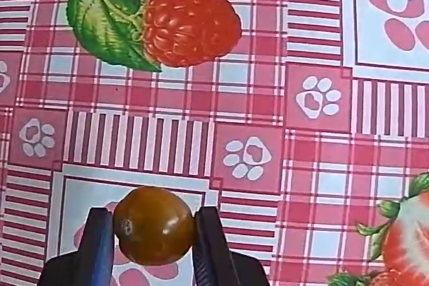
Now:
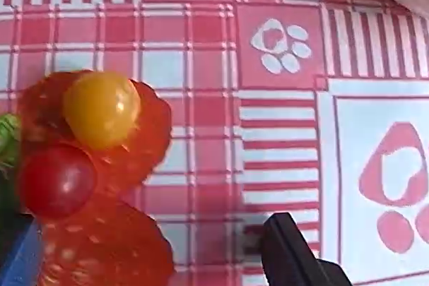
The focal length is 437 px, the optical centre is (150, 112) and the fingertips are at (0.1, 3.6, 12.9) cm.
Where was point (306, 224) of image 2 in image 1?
[330, 15]
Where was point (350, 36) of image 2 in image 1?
out of view
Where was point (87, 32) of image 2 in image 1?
out of view
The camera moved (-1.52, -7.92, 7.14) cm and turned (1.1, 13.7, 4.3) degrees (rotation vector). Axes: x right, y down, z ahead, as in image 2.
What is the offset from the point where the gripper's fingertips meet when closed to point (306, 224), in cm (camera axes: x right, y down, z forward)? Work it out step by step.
In image 1: (330, 15)
Lens distortion: too large to triangulate
Depth: about 12.5 cm
Right of the camera: about 4.8 cm
Down from the camera: about 3.5 cm
From the fingertips = (right, down, depth) - fingertips = (4.8, 3.5, 12.5) - (0.1, 3.6, 12.9) = (4.7, -0.1, -0.4) cm
Would closing now pinch that exact spot? maybe
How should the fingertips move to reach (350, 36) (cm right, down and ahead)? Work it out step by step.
In image 1: out of view, so can't triangulate
Depth: about 13.5 cm
Right of the camera: about 6.8 cm
Down from the camera: about -2.6 cm
From the fingertips = (right, down, depth) - fingertips = (6.8, -2.6, 13.5) - (0.1, 3.6, 12.9) = (6.7, -6.2, 0.6) cm
Would closing now pinch that exact spot? no
